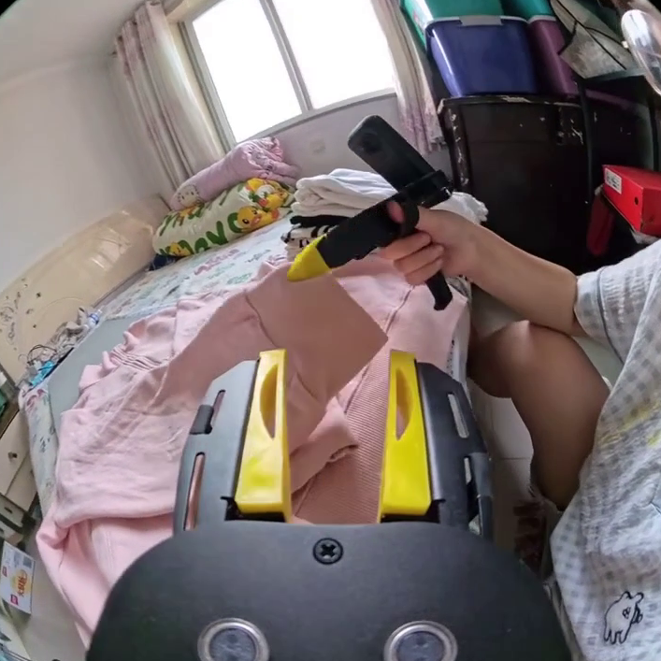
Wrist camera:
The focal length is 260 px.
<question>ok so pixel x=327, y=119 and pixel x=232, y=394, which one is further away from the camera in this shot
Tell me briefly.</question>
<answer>Pixel x=327, y=119, it's more distant.</answer>
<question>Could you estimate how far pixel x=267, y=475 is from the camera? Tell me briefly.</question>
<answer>It's about 0.07 meters away.</answer>
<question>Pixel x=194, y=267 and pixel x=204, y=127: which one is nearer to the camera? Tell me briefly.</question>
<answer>It looks like pixel x=194, y=267 is nearer.</answer>
